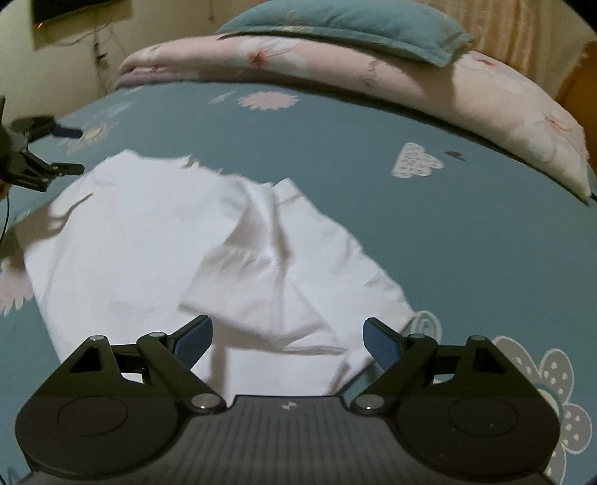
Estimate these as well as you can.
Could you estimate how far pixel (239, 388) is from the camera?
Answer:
15.7 centimeters.
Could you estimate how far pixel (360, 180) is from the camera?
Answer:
33.0 centimeters.
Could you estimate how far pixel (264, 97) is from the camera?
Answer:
59.2 centimeters.
